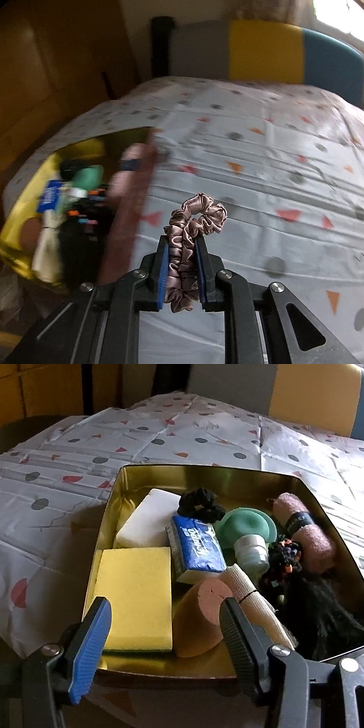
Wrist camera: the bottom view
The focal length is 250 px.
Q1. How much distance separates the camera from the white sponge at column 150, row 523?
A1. 28.8 cm.

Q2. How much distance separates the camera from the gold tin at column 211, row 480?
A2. 35.2 cm.

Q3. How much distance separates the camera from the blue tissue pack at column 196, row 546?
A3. 24.5 cm.

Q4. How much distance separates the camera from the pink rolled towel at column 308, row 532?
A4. 27.7 cm.

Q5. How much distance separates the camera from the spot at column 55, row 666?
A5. 6.9 cm.

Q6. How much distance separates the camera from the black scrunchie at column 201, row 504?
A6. 28.4 cm.

